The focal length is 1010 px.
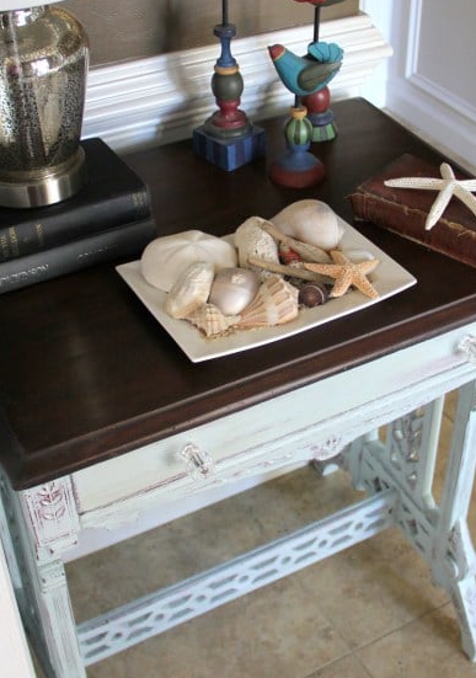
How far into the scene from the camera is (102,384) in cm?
114

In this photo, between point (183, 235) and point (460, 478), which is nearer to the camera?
point (183, 235)

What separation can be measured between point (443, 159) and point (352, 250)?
0.29 meters

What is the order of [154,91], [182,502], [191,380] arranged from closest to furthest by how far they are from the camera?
[191,380] < [154,91] < [182,502]

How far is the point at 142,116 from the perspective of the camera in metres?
1.58

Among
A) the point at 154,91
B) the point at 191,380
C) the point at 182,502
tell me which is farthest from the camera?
the point at 182,502

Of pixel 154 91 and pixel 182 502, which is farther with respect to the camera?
pixel 182 502

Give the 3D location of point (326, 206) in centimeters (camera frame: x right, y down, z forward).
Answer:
(11, -17, 131)

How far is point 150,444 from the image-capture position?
1.13 meters

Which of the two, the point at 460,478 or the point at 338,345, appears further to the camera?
the point at 460,478

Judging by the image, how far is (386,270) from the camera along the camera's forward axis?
4.19ft

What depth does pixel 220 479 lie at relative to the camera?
122 cm

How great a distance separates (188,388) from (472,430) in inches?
22.8

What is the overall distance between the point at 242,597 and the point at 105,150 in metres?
0.87

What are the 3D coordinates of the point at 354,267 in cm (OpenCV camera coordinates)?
(14, -9, 123)

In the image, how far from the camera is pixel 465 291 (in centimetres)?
126

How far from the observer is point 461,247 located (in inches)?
51.0

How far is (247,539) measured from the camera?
6.42ft

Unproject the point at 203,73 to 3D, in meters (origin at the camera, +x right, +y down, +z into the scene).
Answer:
(-0.05, -0.41, 1.59)

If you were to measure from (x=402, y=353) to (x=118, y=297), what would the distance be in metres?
0.36

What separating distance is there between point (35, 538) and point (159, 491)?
151 millimetres

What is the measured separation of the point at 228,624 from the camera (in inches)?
71.0

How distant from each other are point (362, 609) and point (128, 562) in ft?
1.48
